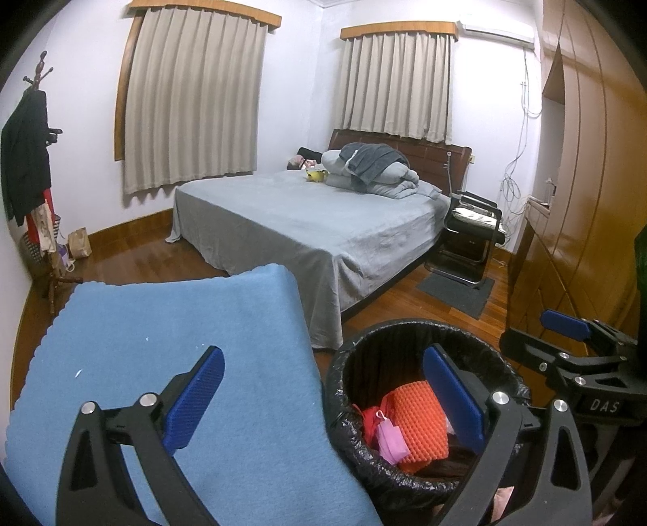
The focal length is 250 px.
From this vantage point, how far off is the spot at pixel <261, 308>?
1.5 feet

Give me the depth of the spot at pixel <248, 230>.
3.7 feet

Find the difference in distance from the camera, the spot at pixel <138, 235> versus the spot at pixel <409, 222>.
1.8 feet

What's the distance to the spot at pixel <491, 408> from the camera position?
0.2 feet

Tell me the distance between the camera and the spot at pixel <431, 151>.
6.7 feet

